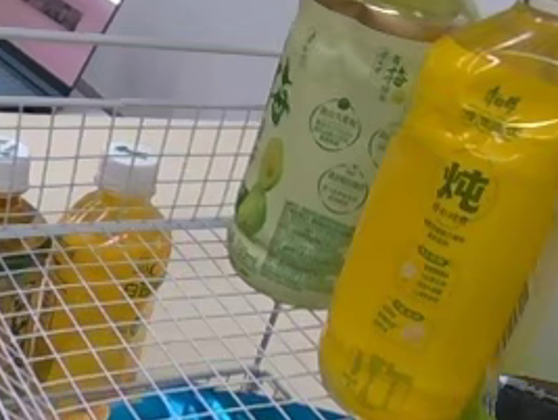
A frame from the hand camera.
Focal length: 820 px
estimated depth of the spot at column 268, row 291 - 31.7 cm
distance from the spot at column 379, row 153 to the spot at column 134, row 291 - 15.5 cm
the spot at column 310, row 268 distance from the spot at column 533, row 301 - 9.8 cm
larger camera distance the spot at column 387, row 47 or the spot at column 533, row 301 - The spot at column 387, row 47
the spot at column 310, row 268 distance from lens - 30.5 cm
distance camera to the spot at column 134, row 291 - 38.9 cm
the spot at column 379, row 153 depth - 28.7 cm
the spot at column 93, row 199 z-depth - 38.5 cm
